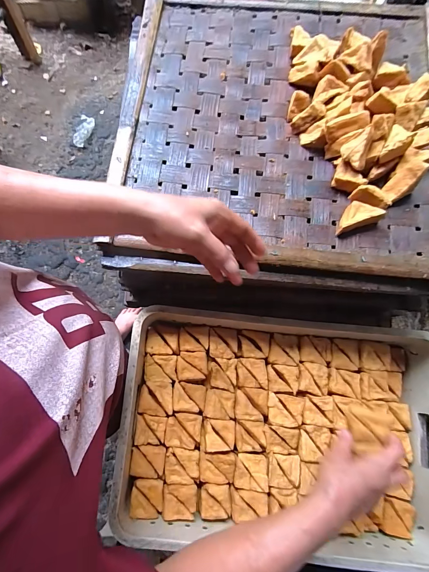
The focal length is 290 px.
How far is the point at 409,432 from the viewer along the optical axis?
0.608m

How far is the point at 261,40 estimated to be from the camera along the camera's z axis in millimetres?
622

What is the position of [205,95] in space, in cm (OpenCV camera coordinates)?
(-2.3, -35.2, 60.2)

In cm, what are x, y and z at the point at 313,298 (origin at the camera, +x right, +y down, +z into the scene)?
(19.2, 3.2, 59.8)

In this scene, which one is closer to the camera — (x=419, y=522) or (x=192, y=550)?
(x=192, y=550)

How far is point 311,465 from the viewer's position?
21.29 inches

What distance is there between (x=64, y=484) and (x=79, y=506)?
0.085 feet

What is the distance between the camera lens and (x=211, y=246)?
327mm

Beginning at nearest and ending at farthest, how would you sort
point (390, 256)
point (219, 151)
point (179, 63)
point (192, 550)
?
point (192, 550) → point (390, 256) → point (219, 151) → point (179, 63)

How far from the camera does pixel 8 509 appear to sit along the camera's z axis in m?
0.142

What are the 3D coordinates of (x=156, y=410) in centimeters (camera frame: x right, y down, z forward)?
(-11.8, 25.2, 53.8)

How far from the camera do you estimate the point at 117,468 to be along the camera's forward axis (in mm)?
455

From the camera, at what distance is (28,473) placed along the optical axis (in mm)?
165

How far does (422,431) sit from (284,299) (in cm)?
38.0

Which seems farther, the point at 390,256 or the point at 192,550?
the point at 390,256

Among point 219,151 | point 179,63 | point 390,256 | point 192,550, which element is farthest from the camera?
point 179,63

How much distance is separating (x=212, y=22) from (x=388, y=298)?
64.1cm

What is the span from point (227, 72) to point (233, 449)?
72.9 centimetres

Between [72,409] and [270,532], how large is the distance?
29.2 cm

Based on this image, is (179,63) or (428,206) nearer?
(428,206)

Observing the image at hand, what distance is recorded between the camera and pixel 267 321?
0.576m

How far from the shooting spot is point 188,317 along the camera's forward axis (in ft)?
1.860

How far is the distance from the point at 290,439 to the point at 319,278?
318 millimetres
